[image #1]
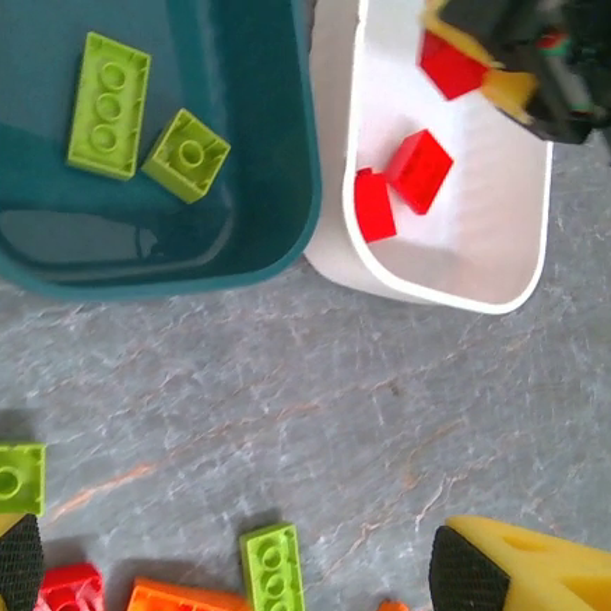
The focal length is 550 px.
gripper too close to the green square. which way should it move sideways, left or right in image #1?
right
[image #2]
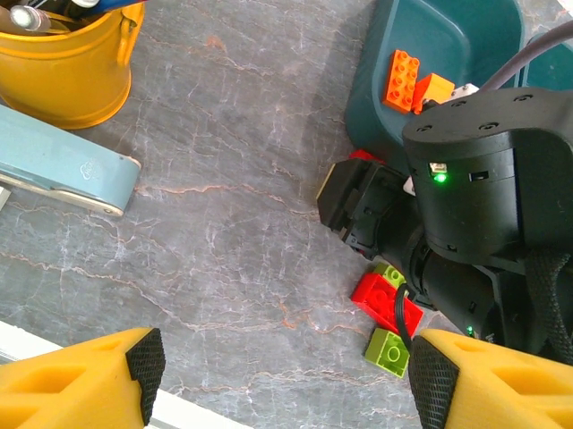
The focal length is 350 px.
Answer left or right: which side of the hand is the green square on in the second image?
right
